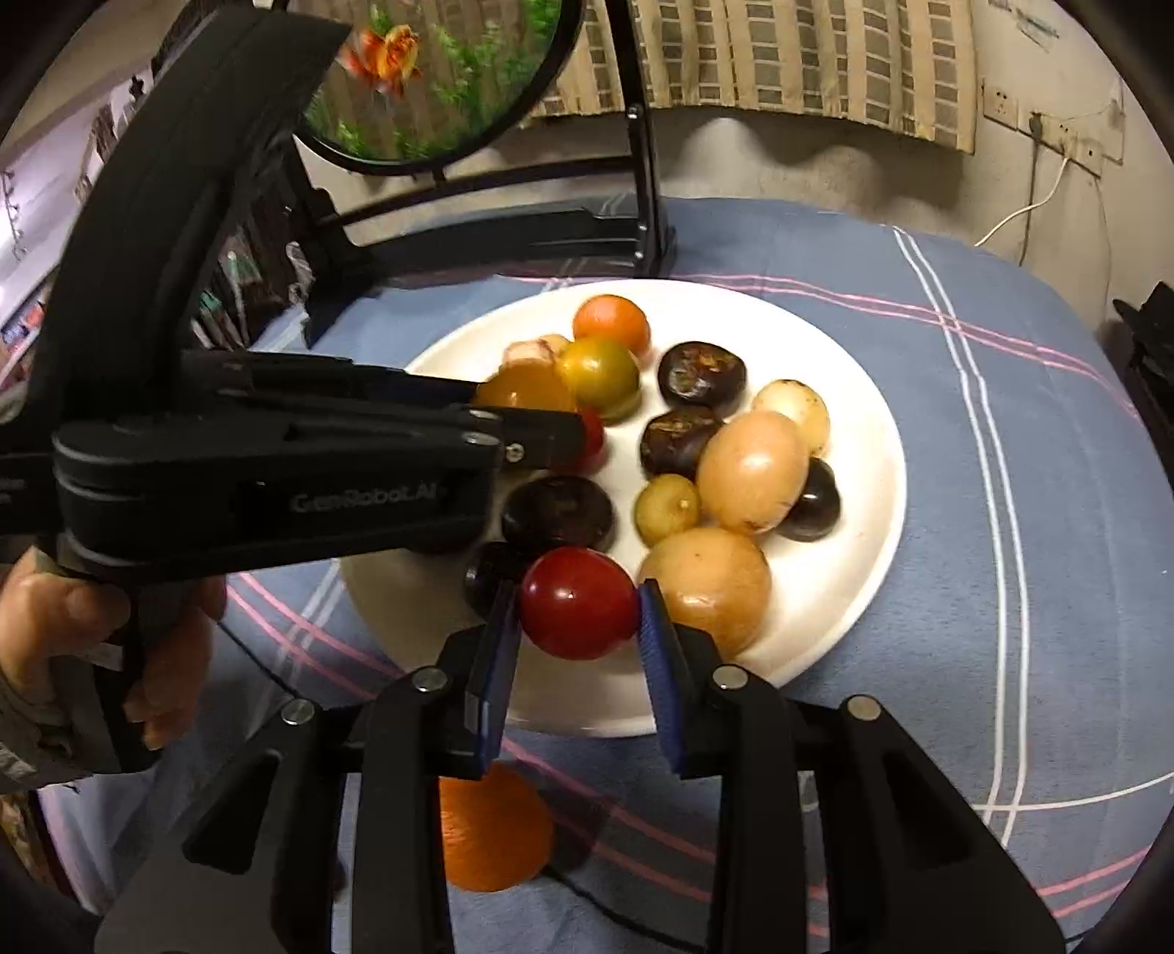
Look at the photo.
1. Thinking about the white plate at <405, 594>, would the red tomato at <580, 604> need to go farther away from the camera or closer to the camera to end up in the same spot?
farther
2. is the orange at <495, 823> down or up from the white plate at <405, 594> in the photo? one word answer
down
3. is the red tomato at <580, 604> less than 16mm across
no
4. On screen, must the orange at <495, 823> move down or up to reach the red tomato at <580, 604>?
up
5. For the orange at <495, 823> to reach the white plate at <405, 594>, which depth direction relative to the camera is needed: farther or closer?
farther
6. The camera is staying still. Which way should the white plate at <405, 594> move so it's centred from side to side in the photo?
right
